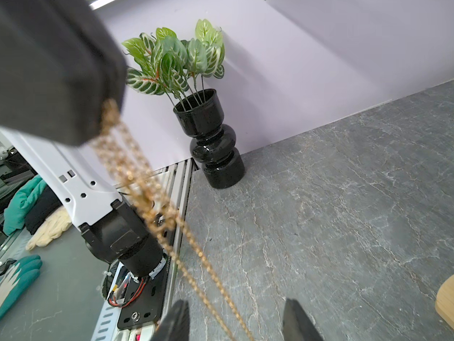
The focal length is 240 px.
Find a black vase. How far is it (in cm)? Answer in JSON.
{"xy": [201, 115], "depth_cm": 44.4}
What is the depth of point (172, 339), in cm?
7.2
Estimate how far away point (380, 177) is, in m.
0.41
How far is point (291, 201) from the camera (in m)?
0.44
